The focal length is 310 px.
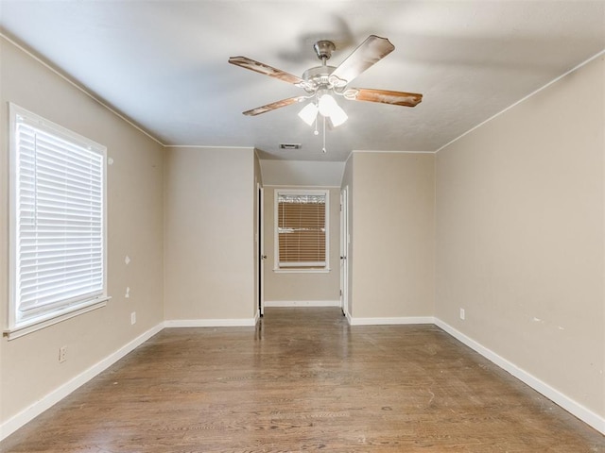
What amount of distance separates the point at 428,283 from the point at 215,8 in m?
3.99

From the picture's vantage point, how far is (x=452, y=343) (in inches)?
138

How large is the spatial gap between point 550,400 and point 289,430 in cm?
196

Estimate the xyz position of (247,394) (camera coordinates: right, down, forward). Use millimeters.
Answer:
(-427, 1304, 2373)

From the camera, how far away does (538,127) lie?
96.7 inches

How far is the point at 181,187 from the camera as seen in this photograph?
13.4 ft

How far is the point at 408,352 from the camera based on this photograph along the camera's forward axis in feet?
10.6

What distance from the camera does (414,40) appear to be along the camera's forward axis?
5.88 ft

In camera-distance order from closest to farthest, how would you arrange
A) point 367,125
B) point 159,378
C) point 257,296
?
point 159,378 → point 367,125 → point 257,296

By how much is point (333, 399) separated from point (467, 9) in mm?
2579

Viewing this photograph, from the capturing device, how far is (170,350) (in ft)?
10.8

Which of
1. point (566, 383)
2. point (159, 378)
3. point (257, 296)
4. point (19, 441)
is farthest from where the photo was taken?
point (257, 296)

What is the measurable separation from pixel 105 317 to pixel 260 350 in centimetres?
152

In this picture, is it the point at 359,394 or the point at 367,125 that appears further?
the point at 367,125

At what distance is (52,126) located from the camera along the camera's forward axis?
219cm

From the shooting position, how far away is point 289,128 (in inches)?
130

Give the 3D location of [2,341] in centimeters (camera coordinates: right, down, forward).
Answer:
(-178, 68, 182)

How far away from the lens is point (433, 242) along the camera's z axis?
14.1ft

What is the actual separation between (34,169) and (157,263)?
2.01m

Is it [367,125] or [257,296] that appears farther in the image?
[257,296]

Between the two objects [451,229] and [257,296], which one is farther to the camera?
[257,296]

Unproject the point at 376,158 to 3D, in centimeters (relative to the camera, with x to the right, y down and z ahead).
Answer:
(103, -95, 425)

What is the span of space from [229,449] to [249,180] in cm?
303
